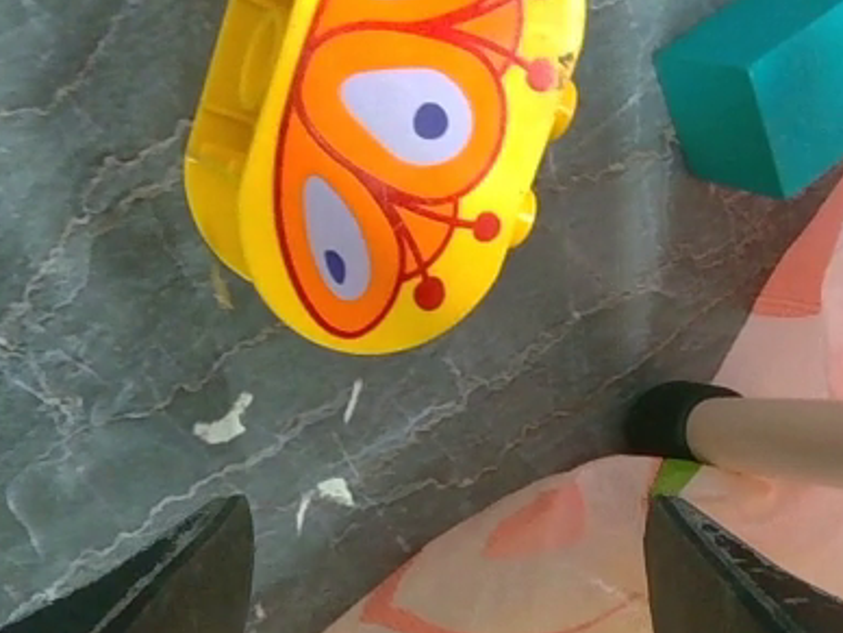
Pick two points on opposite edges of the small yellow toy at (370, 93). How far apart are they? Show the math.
Physical size ≈ 4.7 cm
Endpoints: (216, 49), (546, 144)
Size in pixels = √((546 − 216)² + (144 − 49)²) = 343 px
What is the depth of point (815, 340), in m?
0.188
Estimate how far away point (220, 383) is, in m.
0.152
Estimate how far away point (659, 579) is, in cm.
13.9
